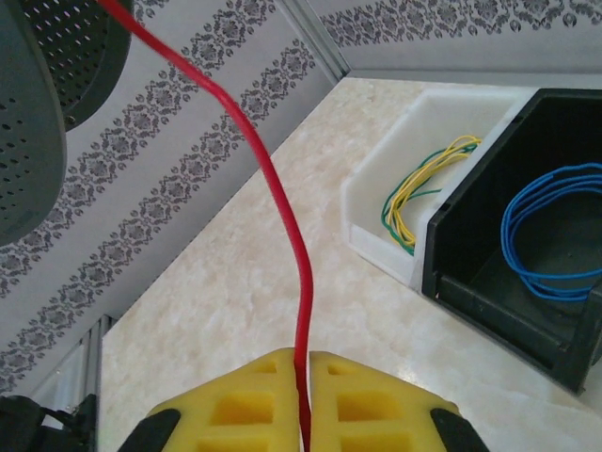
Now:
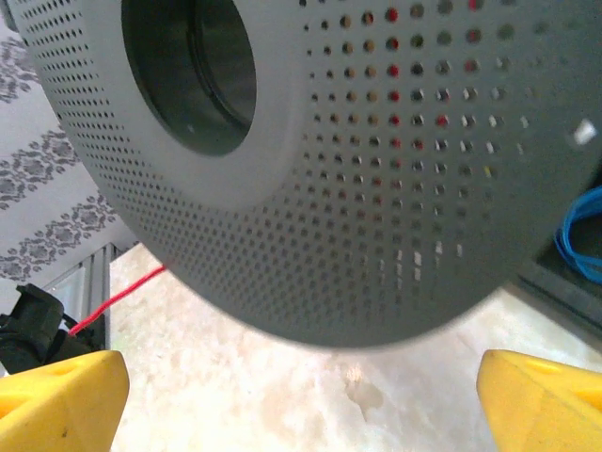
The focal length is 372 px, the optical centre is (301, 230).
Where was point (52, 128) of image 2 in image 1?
hidden
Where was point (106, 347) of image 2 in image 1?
[96, 432]
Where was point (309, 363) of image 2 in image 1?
hidden
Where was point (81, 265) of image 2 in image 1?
[81, 342]
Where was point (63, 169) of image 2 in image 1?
[39, 257]
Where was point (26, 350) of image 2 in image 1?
out of view
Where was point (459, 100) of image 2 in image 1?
out of view
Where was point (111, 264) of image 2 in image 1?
[103, 338]
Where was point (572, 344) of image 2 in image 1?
[531, 380]
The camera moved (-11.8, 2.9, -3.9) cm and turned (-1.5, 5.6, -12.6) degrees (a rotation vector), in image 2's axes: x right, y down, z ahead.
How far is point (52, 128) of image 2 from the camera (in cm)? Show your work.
Same point in image 1: hidden, so can't triangulate
Depth by eye ≈ 64.5 cm
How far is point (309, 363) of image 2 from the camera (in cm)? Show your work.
Same point in image 1: hidden, so can't triangulate
Depth by eye ≈ 39.0 cm
